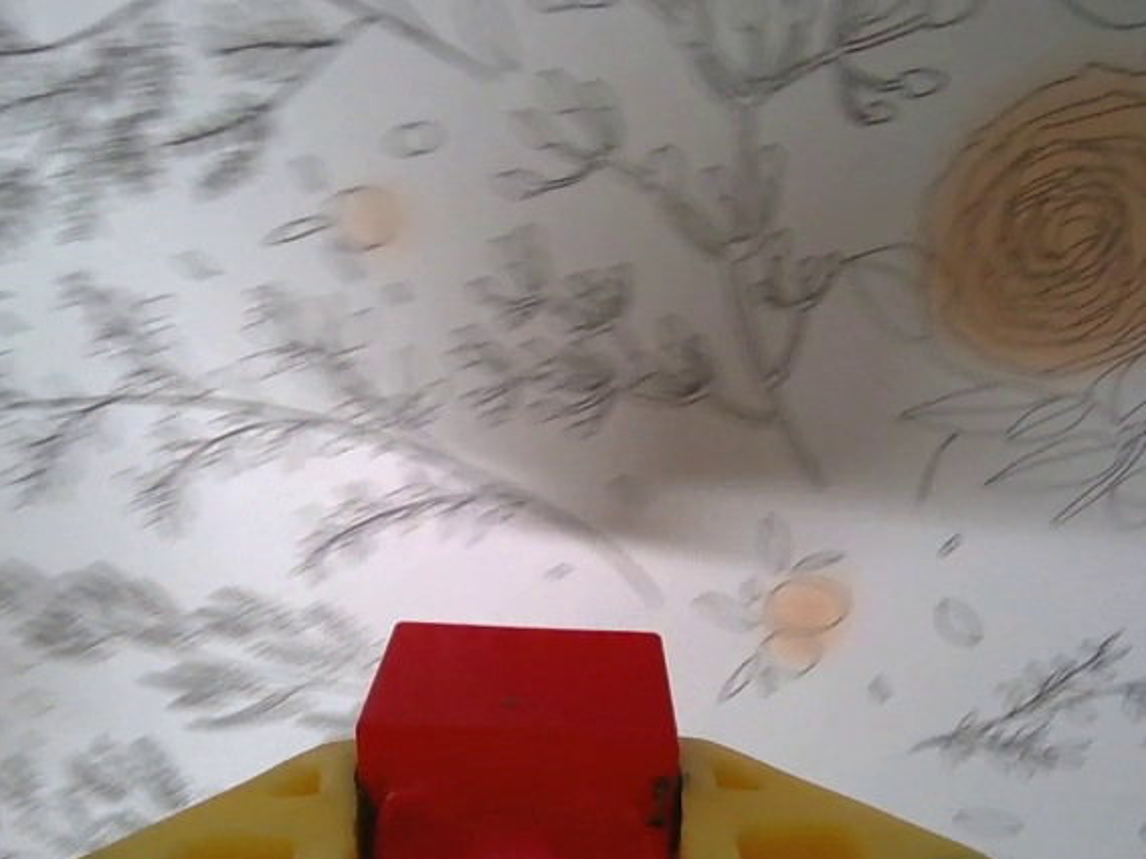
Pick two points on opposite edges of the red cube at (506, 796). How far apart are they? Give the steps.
Actual span ≈ 3.1 cm
Opposite edges: (364, 796), (678, 796)
Span in pixels = 678 − 364 = 314 px
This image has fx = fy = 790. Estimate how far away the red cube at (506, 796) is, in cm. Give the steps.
Distance from the camera = focal length × actual span ÷ span in pixels = 790 × 3.1 ÷ 314 = 7.8 cm
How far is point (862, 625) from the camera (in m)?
0.13
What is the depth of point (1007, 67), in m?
0.10
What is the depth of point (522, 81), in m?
0.10
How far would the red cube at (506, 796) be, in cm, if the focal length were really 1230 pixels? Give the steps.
Distance from the camera = focal length × actual span ÷ span in pixels = 1230 × 3.1 ÷ 314 = 12.1 cm
